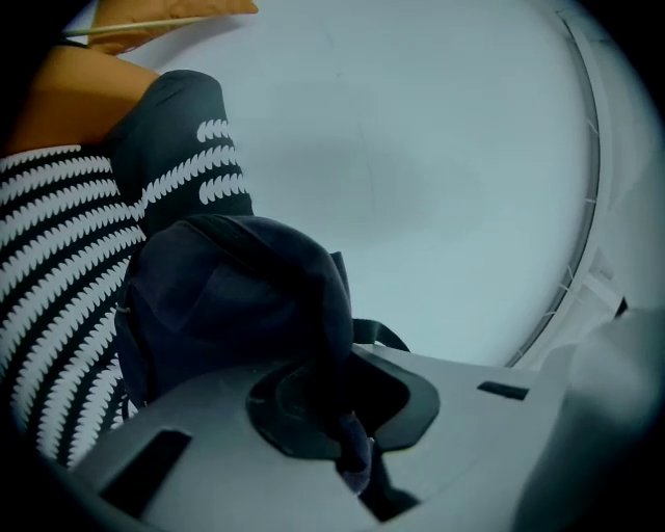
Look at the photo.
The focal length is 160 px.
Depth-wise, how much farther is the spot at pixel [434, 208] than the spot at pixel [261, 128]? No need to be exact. 0.11 meters.
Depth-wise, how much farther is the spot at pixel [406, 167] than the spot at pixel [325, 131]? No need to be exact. 0.04 meters.
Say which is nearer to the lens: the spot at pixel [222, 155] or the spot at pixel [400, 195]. The spot at pixel [222, 155].
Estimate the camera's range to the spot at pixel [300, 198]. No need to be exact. 0.36 meters.
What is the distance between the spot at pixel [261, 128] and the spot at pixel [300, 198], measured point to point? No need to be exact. 0.19 meters.
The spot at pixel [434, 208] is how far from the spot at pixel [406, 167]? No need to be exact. 0.14 meters.
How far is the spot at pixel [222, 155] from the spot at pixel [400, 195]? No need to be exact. 0.43 meters.
